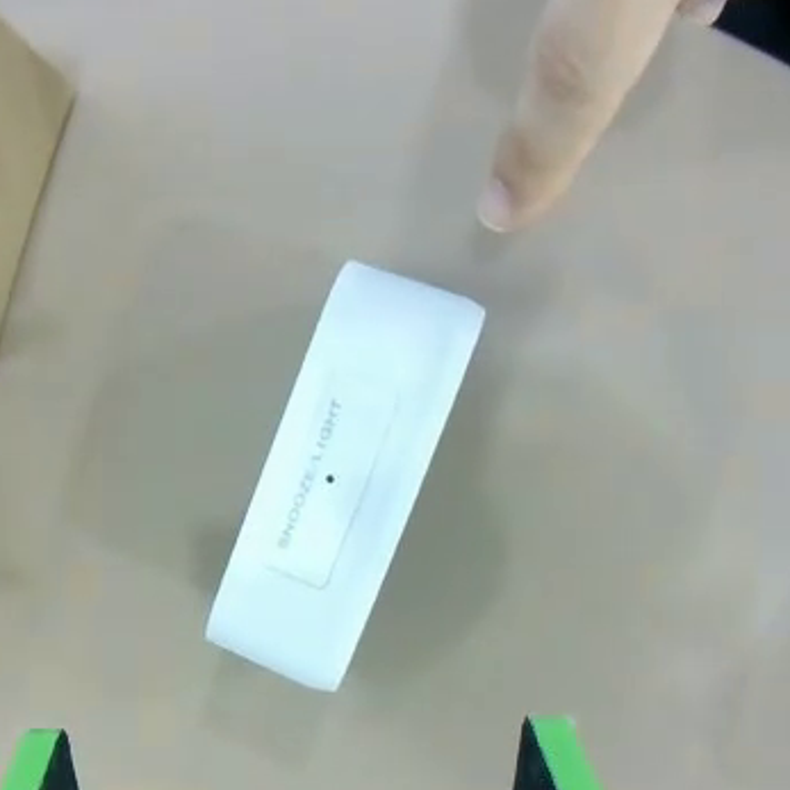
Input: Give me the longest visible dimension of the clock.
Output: I'd guess 129 millimeters.
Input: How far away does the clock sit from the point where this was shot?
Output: 249 millimeters.
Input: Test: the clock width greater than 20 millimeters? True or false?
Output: true
